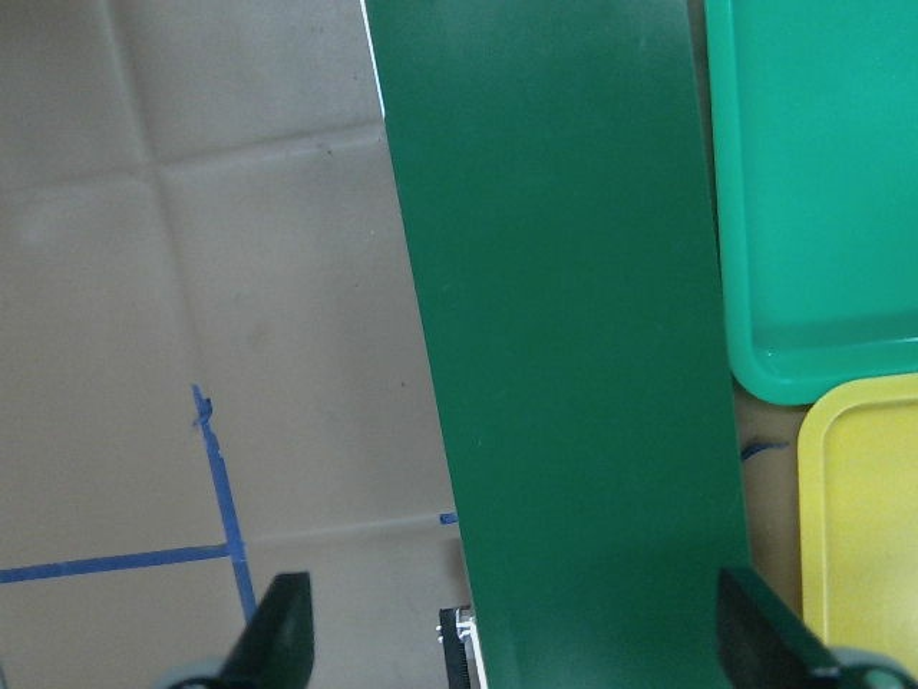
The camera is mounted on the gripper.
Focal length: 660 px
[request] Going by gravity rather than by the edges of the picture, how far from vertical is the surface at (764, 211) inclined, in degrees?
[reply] 89
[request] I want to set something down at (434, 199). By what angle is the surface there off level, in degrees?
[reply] 2
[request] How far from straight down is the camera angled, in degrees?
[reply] 11
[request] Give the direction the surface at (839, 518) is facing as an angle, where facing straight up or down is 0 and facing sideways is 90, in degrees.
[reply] 1
